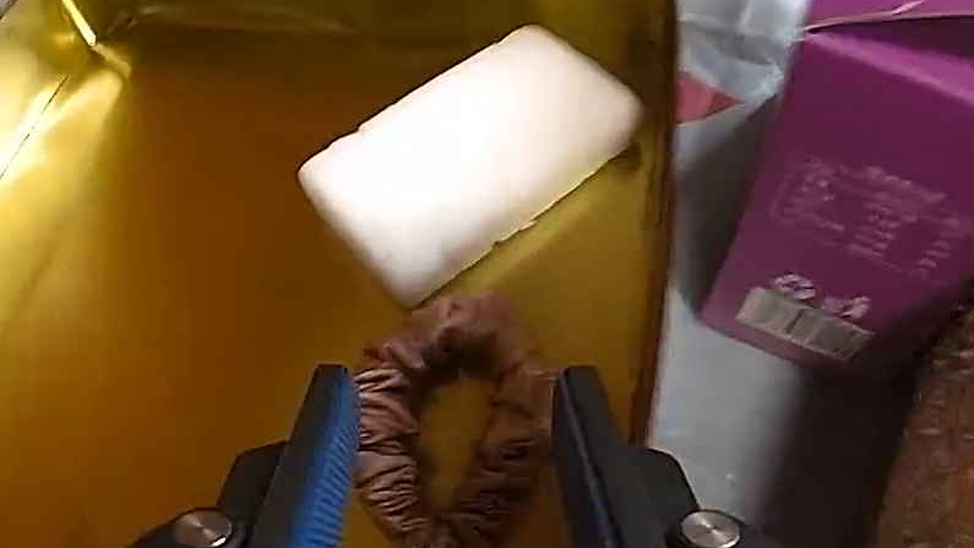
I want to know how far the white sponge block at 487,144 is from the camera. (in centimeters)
Approx. 22.6 centimeters

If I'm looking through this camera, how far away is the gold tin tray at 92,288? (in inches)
Approx. 9.8 inches

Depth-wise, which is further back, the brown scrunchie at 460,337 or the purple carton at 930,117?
The brown scrunchie

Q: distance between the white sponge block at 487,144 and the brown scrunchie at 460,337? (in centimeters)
Approx. 6.1 centimeters

